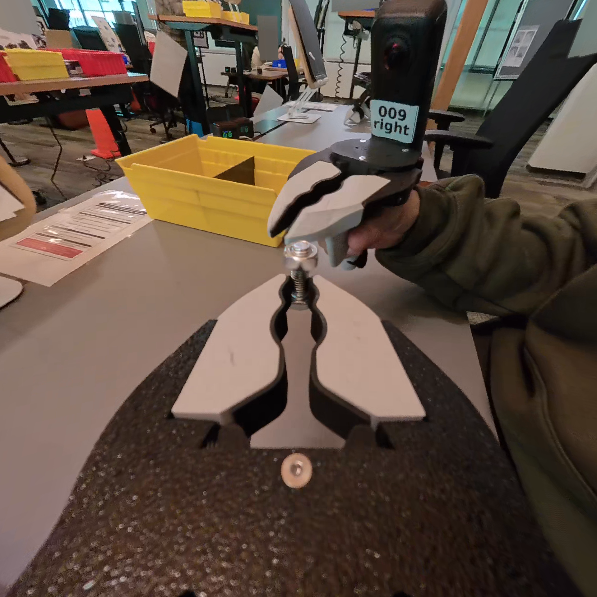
Input: Which is closer to where the photo was taken from, the spot at pixel column 235, row 148 or the spot at pixel column 51, row 57?
Output: the spot at pixel column 235, row 148
Input: which one is more distant the spot at pixel column 550, row 460 or the spot at pixel column 202, row 171
Output: the spot at pixel column 202, row 171
Input: Which is nearer to us in this shot, the spot at pixel column 489, row 282 or the spot at pixel column 287, row 80?
Output: the spot at pixel column 489, row 282
Input: Estimate the camera's range to the spot at pixel column 153, row 243. (in mm)
Output: 421 mm
Input: Between the spot at pixel column 51, row 57 and the spot at pixel column 153, row 243, what's the distance, in mm?
Output: 1803 mm
